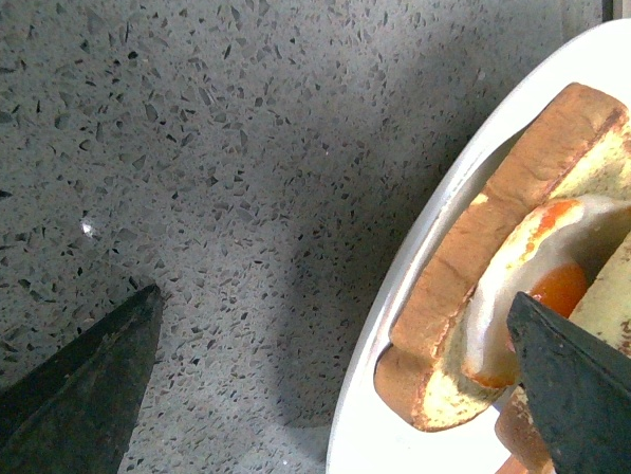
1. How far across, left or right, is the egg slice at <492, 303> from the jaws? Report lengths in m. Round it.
right by 0.05
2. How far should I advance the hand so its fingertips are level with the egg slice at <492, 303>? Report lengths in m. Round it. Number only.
0.03
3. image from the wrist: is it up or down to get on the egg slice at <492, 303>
down
